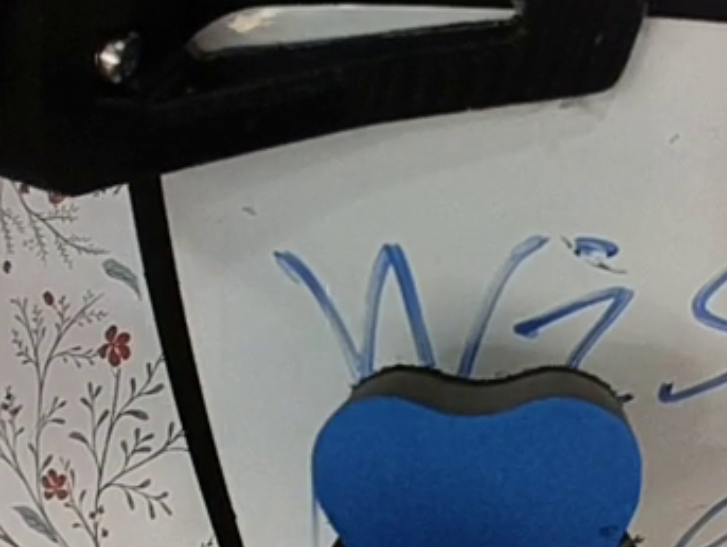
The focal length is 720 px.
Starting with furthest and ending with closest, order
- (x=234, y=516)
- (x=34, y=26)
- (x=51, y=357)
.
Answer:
(x=51, y=357) → (x=234, y=516) → (x=34, y=26)

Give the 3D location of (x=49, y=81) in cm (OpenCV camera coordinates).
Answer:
(-3.7, -2.1, 7.8)

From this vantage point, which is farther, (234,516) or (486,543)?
(234,516)

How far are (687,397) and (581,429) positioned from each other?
0.050 meters

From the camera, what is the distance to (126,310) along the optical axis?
13.98 inches

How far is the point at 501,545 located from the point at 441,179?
52 millimetres

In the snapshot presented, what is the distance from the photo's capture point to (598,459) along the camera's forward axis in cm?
7.7

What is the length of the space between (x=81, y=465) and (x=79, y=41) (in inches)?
11.86

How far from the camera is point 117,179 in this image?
89 millimetres

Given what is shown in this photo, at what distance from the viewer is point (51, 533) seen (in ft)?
1.056

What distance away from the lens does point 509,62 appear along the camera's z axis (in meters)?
0.085

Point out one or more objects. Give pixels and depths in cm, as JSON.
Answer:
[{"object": "blue eraser", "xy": [475, 512], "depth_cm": 8.0}]

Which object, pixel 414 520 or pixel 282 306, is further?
pixel 282 306

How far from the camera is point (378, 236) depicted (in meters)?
0.110

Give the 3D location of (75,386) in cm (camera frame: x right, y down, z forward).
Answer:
(-14.6, 5.9, 34.5)

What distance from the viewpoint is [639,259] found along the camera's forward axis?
0.105 meters

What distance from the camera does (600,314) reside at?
4.35 inches

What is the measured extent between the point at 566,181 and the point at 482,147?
1.3 centimetres
